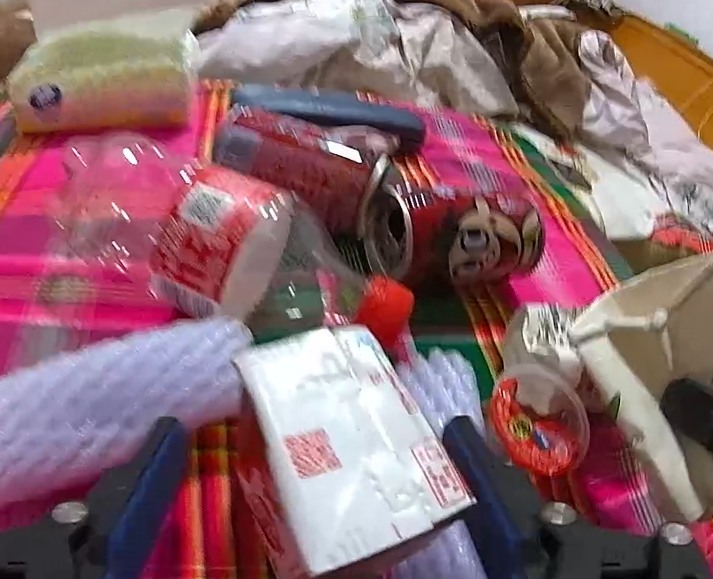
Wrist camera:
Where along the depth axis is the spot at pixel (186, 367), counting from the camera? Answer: Depth: 12.7 cm.
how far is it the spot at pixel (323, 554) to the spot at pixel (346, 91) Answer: About 62.4 cm, straight-line.
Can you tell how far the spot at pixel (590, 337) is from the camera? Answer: It's about 13.3 cm away.
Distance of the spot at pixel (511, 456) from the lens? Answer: Somewhere near 12.9 cm.
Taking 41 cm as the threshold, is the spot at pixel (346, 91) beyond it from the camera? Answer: Yep
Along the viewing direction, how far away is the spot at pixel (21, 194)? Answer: The camera is 19.9 cm from the spot at pixel (21, 194).
